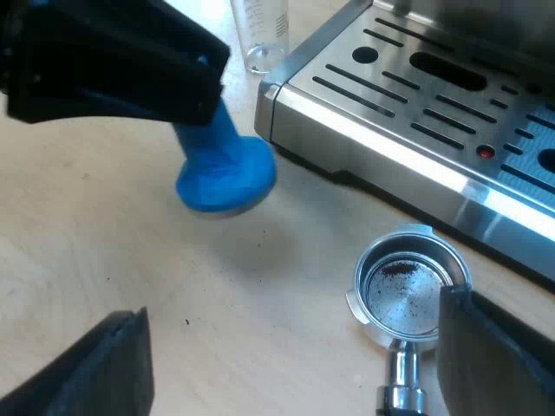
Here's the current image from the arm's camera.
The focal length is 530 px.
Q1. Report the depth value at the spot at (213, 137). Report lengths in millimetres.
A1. about 239 mm

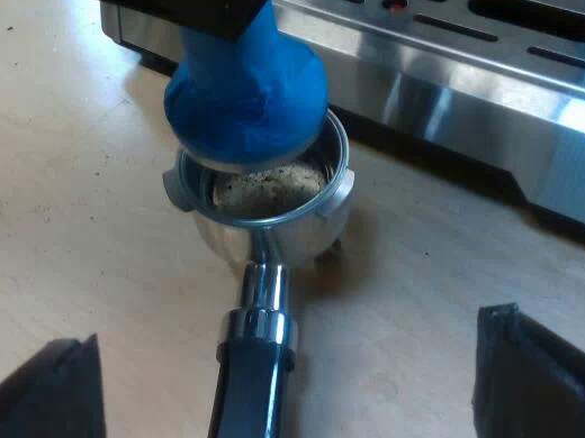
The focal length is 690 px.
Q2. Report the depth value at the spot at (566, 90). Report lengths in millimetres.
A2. about 249 mm

